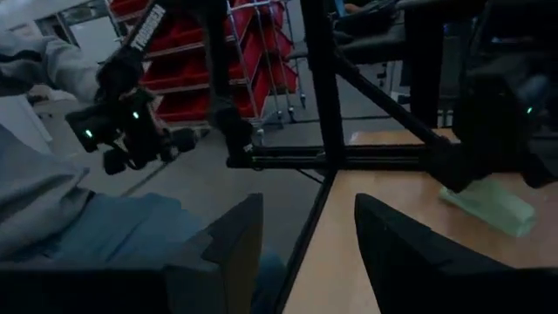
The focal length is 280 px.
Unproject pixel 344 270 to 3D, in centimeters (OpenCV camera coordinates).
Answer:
(8.2, 14.6, 36.4)

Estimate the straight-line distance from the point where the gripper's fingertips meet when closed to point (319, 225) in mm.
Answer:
350

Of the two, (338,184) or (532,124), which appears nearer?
(532,124)

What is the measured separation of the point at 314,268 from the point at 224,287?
13.45 inches

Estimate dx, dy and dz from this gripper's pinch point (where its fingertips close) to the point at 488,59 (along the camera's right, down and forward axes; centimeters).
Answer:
(20.2, -11.9, 17.6)

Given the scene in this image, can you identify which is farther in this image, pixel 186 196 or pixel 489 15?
pixel 186 196

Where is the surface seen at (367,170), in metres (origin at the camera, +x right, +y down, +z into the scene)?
(0.169, 0.024, 0.552)

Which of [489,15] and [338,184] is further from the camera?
[338,184]

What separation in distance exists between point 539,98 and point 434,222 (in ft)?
0.69

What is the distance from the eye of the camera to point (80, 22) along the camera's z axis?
3.04 metres

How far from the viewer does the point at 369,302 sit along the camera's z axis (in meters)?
0.32

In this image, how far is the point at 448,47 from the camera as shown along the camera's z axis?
1.11 meters

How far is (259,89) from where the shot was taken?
2.31 m

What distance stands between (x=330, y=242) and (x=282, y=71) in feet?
7.54

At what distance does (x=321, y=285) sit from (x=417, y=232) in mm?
313

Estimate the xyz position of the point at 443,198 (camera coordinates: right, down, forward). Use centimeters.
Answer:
(25.8, 6.4, 44.5)

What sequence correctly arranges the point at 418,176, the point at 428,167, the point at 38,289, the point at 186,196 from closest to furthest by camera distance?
1. the point at 38,289
2. the point at 428,167
3. the point at 418,176
4. the point at 186,196

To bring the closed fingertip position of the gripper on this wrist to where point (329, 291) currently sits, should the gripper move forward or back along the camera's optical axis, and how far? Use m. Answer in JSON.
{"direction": "forward", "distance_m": 0.234}

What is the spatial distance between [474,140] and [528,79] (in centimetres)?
7.0

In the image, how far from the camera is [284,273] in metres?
0.38

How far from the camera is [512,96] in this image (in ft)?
0.82

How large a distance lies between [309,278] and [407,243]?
32.7 centimetres

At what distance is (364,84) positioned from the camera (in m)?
0.48

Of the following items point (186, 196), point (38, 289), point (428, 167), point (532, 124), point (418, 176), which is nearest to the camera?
point (38, 289)

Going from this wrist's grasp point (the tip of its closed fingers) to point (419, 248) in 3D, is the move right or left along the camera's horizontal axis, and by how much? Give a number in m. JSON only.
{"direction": "right", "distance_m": 0.021}

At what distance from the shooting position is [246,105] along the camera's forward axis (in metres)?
2.26

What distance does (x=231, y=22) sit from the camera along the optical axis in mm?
2015
